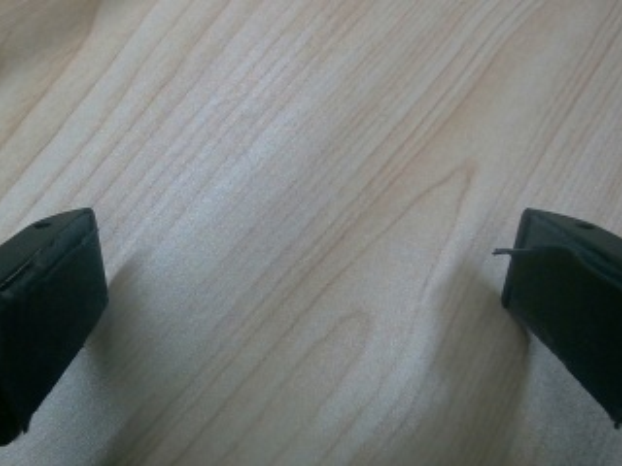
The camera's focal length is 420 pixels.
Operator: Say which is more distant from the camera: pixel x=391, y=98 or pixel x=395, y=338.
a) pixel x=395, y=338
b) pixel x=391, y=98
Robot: b
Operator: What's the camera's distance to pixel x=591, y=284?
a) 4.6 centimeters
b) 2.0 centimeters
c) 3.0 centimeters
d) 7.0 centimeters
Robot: d
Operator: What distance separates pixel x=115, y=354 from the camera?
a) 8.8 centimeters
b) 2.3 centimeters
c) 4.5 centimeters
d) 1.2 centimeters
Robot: a
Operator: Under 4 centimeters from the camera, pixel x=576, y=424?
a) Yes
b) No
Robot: b
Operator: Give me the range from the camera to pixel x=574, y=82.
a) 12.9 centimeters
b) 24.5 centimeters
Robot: a
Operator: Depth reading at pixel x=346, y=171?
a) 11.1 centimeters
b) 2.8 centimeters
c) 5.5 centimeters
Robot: a
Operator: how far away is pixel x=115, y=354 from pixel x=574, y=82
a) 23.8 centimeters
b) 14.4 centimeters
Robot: b
